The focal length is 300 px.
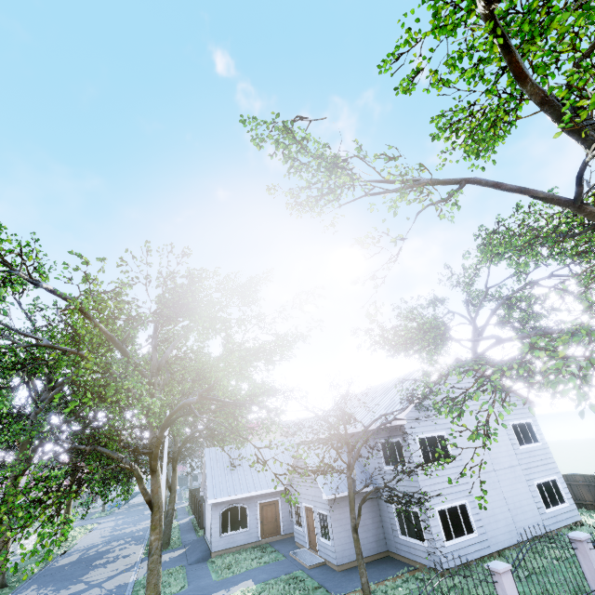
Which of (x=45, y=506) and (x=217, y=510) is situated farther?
(x=217, y=510)

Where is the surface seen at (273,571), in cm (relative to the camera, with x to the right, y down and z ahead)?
(-124, 1435, 1559)

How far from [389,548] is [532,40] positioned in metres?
21.0

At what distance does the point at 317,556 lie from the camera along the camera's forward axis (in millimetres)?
16312

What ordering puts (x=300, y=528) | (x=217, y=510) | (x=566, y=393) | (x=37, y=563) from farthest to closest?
(x=217, y=510) > (x=300, y=528) > (x=37, y=563) > (x=566, y=393)

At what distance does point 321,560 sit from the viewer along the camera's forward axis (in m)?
15.7

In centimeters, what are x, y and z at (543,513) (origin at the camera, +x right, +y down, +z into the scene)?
(1274, 1120, 1541)

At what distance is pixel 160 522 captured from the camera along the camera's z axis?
11.5 metres

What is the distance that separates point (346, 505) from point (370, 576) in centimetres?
295

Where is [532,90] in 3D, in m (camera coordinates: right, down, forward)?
(5.18, -4.56, 6.56)

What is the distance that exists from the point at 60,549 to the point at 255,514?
871 inches

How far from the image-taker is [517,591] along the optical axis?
724cm

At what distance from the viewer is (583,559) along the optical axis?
8422 millimetres

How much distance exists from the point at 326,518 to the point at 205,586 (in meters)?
6.98

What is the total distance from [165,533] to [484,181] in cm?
3131

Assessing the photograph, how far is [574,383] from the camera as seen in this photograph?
3859 mm

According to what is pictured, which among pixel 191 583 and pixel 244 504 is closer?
pixel 191 583

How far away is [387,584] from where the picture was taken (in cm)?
1239

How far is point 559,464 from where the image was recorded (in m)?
37.5

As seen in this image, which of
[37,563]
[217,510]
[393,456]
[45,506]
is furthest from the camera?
[217,510]

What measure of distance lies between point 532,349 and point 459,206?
10.1 feet

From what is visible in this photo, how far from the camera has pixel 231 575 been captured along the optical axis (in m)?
16.0

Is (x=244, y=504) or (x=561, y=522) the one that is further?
(x=244, y=504)
